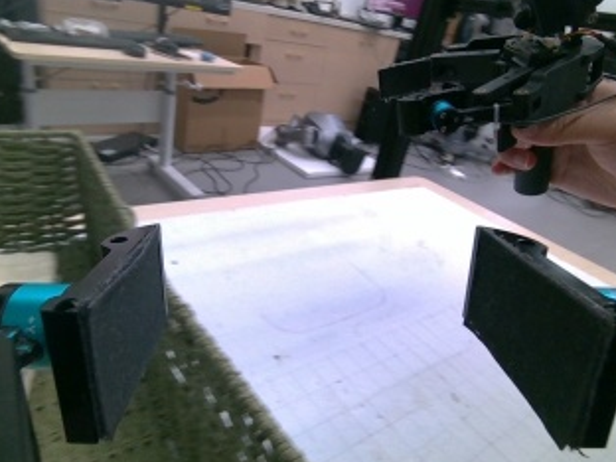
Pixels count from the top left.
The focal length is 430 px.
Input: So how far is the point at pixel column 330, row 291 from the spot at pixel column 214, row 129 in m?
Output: 2.30 m
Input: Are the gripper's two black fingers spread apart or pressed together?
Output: The two black fingers are spread wide apart.
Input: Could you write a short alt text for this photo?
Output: A gripper's view of a white tabletop in a cluttered workshop, with a woven green basket on the left and a hand holding a black device on the right.
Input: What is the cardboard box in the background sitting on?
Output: The cardboard box is sitting on the floor.
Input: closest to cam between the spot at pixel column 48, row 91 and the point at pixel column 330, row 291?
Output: the point at pixel column 330, row 291
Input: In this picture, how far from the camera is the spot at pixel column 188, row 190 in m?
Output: 1.93 m
